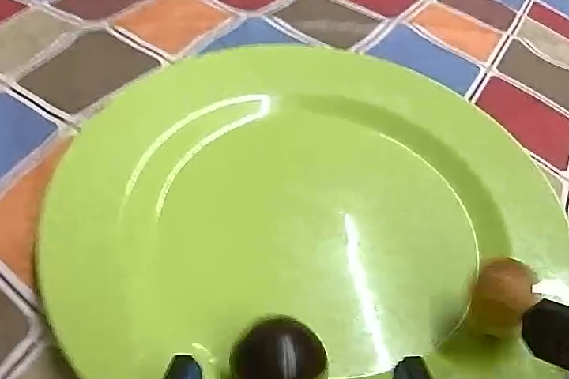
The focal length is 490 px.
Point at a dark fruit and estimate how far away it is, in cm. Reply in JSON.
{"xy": [278, 354], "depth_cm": 13.5}
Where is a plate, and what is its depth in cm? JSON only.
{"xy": [335, 190], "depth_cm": 20.8}
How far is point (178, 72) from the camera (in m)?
0.223
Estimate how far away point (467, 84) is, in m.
0.287
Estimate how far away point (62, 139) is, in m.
0.215
